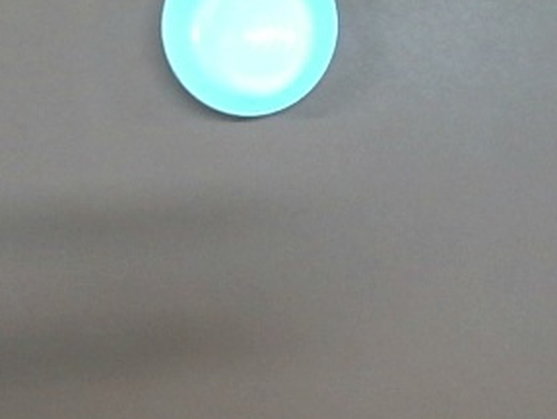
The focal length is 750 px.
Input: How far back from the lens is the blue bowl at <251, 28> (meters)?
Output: 0.561
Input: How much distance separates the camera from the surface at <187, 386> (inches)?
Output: 23.6
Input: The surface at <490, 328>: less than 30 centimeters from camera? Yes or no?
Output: no
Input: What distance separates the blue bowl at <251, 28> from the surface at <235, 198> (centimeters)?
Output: 12.7
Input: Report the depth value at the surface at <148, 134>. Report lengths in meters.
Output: 0.573
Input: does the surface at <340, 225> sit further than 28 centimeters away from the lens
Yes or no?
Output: yes
